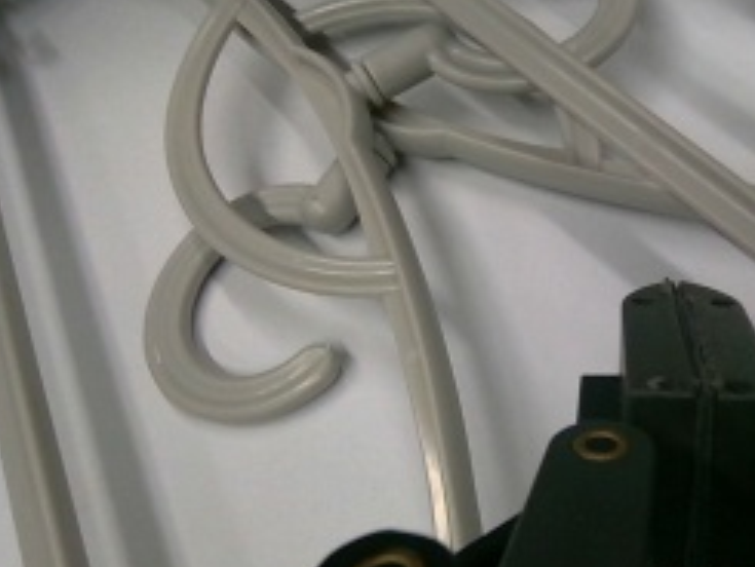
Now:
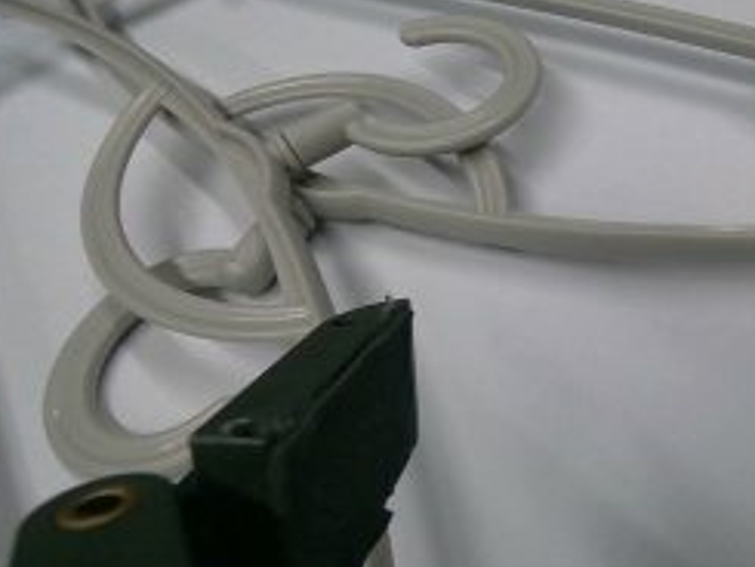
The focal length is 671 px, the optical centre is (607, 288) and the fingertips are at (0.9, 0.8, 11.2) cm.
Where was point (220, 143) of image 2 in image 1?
[298, 68]
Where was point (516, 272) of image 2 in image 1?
[604, 225]
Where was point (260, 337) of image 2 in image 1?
[347, 293]
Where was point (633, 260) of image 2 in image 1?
[734, 222]
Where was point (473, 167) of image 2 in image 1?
[563, 106]
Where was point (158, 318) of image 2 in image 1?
[245, 264]
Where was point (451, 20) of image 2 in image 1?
out of view
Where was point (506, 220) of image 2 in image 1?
[600, 172]
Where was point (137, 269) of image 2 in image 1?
[222, 207]
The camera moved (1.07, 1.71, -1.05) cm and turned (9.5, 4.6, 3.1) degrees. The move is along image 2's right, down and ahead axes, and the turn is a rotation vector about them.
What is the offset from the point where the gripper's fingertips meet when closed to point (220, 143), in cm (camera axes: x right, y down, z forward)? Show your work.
Match in image 1: (298, 68)
Lens distortion: small
Corrected for the turn = (298, 68) rotated by (-9.5, -4.6, -3.1) degrees = (235, 198)
Disparity in y = 198 − 143 = 55 px
Pixels from centre = 198 − 288 = -90 px
Depth = (focal length × move down − pixels from centre × move ahead) ÷ disparity = (671 × 1.71 − (-90) × (-1.05)) ÷ 55 = (1147.41 − 94.5) ÷ 55 = 1052.91 ÷ 55 = 19.1 cm
Right of the camera = (x − centre x) × depth ÷ focal length = (220 − 607) × 19.1 ÷ 671 = -11.0 cm
Down from the camera = (y − centre y) × depth ÷ focal length = (143 − 288) × 19.1 ÷ 671 = -4.1 cm
Offset = (right, down, depth) − fingertips = (-11.0, -4.1, 19.1) − (0.9, 0.8, 11.2) = (-11.9, -4.9, 7.9) cm
If I closed now, would that point be between the fingertips? no
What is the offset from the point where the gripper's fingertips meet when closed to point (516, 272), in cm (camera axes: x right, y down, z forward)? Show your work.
Match in image 1: (604, 225)
Lens distortion: small
Corrected for the turn = (604, 225) rotated by (-9.5, -4.6, -3.1) degrees = (550, 338)
Disparity in y = 338 − 272 = 66 px
Pixels from centre = 338 − 288 = 50 px
Depth = (focal length × move down − pixels from centre × move ahead) ÷ disparity = (671 × 1.71 − 50 × (-1.05)) ÷ 66 = (1147.41 − (-52.5)) ÷ 66 = 1199.91 ÷ 66 = 18.2 cm
Right of the camera = (x − centre x) × depth ÷ focal length = (516 − 607) × 18.2 ÷ 671 = -2.5 cm
Down from the camera = (y − centre y) × depth ÷ focal length = (272 − 288) × 18.2 ÷ 671 = -0.4 cm
Offset = (right, down, depth) − fingertips = (-2.5, -0.4, 18.2) − (0.9, 0.8, 11.2) = (-3.4, -1.2, 7.0) cm
If I closed now, would that point be between the fingertips? no
